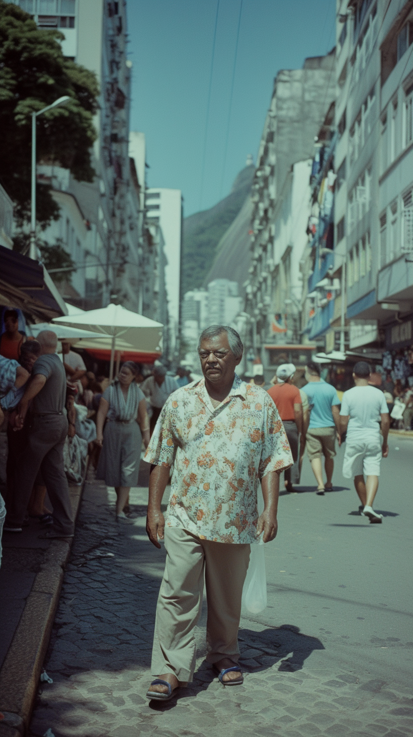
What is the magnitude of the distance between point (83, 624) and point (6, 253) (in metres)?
4.21

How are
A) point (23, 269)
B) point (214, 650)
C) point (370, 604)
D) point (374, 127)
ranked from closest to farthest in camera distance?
1. point (214, 650)
2. point (370, 604)
3. point (23, 269)
4. point (374, 127)

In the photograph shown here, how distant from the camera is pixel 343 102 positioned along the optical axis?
4066 centimetres

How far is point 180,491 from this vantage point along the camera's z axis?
4.10m

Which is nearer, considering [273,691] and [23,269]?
[273,691]

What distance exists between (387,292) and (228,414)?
24.3 metres

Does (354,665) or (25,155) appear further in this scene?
(25,155)

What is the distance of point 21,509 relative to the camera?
7473mm

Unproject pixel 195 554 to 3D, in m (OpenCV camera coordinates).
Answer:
(-0.05, 0.87, 4.06)

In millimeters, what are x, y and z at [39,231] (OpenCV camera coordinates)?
(-7341, -6031, 37844)

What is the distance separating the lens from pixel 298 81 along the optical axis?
73.4 metres

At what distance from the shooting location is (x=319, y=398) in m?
12.1

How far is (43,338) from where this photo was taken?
24.8 ft

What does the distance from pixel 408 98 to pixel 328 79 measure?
166 ft

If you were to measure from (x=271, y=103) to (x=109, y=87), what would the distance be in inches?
981

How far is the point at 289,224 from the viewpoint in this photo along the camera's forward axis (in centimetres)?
6875

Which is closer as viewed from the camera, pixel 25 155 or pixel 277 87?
pixel 25 155

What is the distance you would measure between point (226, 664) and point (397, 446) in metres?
18.8

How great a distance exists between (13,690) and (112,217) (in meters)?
64.7

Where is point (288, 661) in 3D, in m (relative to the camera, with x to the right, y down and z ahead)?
(0.44, 1.56, 4.59)

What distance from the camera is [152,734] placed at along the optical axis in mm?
3596

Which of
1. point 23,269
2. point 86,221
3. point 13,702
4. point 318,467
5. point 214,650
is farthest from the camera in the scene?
point 86,221

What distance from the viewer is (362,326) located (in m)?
39.4
